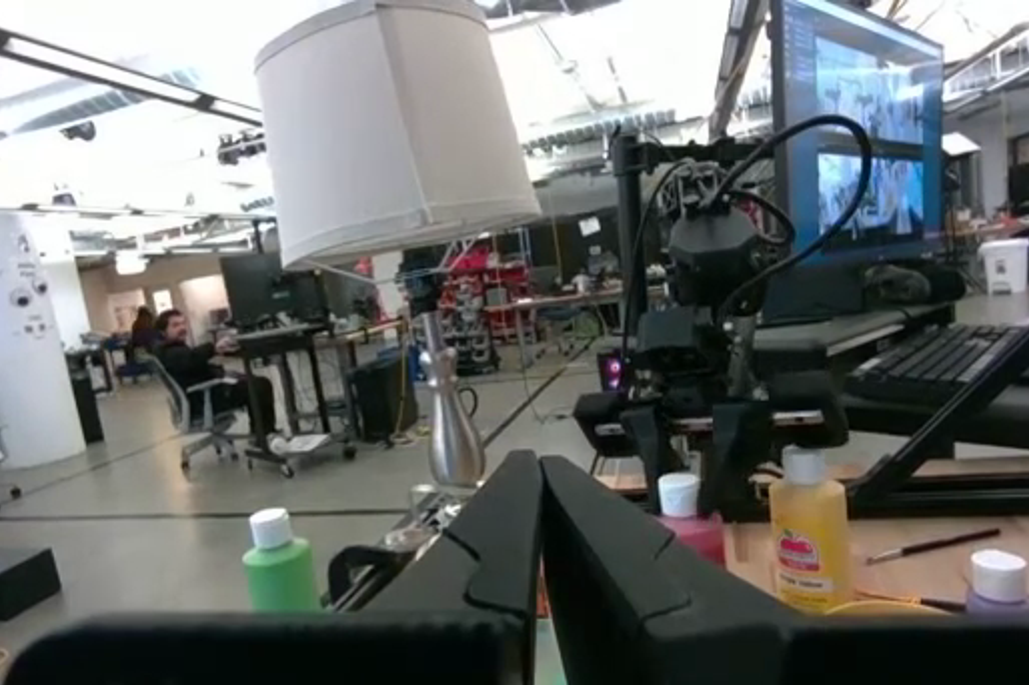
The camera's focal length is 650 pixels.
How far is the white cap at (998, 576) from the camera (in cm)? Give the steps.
Actual size ≈ 2.4 cm
Endpoints: (998, 551), (998, 601)
Size in the image = 601 - 551 = 50 px
Depth = focal length × actual size / size in the image = 650 × 2.4 / 50 = 31.2 cm
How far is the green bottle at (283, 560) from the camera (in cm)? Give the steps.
Actual size ≈ 4.0 cm
Endpoints: (244, 568), (311, 556)
Size in the image = √((311 - 244)² + (568 - 556)²) = 68 px
Depth = focal length × actual size / size in the image = 650 × 4.0 / 68 = 38.2 cm
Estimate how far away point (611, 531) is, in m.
0.077
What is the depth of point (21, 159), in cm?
445.8
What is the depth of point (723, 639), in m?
0.045
